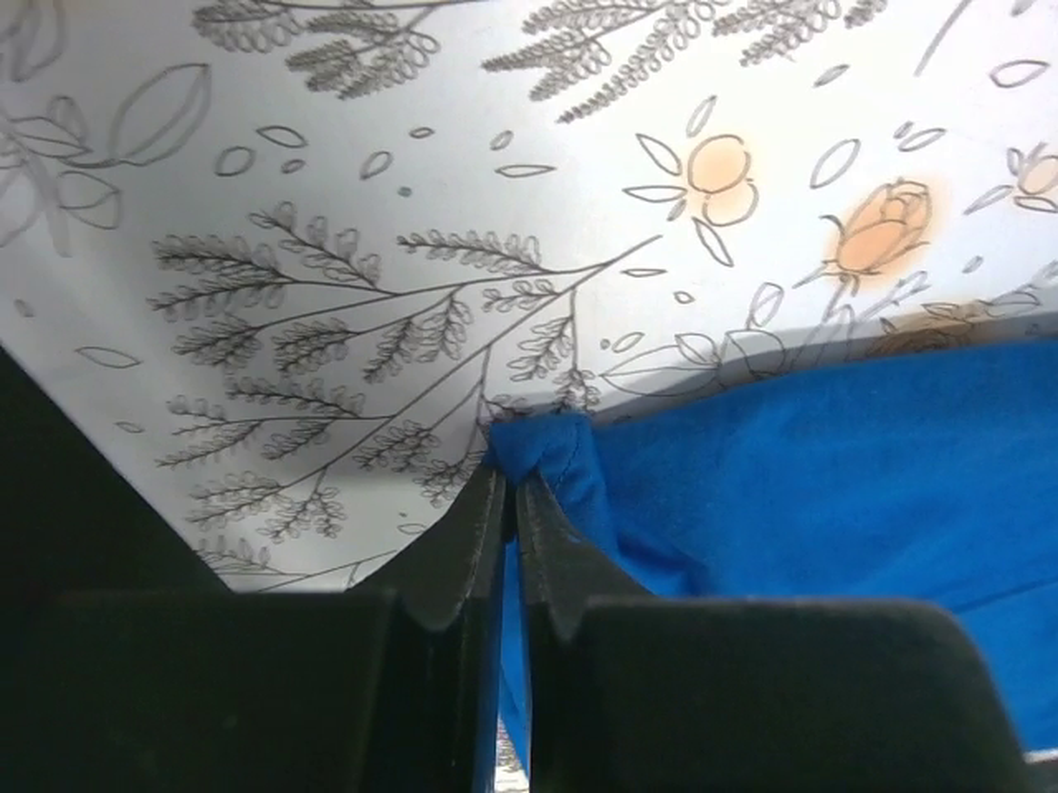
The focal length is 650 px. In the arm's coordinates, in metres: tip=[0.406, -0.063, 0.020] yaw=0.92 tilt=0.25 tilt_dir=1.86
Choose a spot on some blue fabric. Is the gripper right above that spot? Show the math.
Blue fabric: pixel (886, 478)
Spot straight below the gripper: (508, 470)
Error right in the image ≈ 0.089 m
Error up in the image ≈ -0.001 m
Image right, in the arm's axes = (cos(yaw), sin(yaw)) = (cos(0.92), sin(0.92)) = (0.606, 0.796)
Image up, in the arm's axes = (-sin(yaw), cos(yaw)) = (-0.796, 0.606)
Move = error right × image right + error up × image up = 0.089 × (0.606, 0.796) + (-0.001) × (-0.796, 0.606) = (0.055, 0.070) m
Target = tip + move = (0.406, -0.063) + (0.055, 0.070) = (0.461, 0.007) m
Distance to move = √(0.055² + 0.070²) = 0.089 m
Lined up (within 0.02 m)? 0.089 ≥ 0.02, so no
